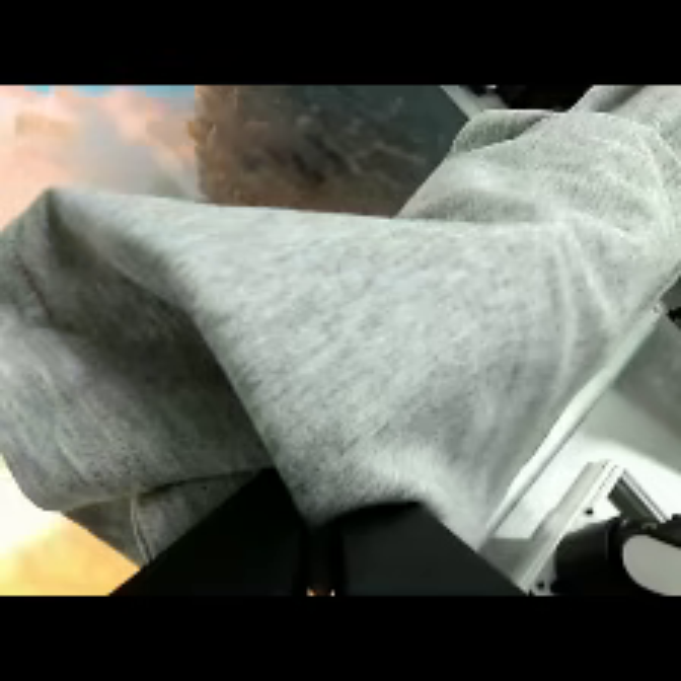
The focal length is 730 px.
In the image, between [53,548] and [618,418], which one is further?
[618,418]

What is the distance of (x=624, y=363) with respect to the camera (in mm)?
1015

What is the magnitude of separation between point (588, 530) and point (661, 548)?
0.375 ft

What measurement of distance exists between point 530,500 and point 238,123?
1.872 ft

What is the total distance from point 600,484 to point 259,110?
62.4 cm

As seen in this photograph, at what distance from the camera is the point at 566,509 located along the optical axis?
0.830m

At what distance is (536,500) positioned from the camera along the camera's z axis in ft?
2.702

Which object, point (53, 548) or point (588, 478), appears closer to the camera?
point (53, 548)

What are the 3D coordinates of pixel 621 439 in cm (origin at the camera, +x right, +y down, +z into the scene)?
(39.1, 11.2, 93.8)

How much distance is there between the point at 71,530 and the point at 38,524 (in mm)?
26

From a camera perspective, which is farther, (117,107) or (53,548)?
(117,107)

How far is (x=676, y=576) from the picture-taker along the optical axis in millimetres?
636

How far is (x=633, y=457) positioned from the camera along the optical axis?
931 millimetres

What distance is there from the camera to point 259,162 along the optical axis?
0.892m

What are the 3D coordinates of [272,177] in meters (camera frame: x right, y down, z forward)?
(-0.055, -0.213, 0.890)

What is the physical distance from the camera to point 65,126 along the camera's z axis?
77.2 centimetres

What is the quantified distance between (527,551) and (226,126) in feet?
1.989

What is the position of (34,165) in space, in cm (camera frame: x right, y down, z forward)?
(-28.2, -18.7, 73.0)

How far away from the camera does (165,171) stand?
81.3cm

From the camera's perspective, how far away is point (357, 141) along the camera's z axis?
995 millimetres

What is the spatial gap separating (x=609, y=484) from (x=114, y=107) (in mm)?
719
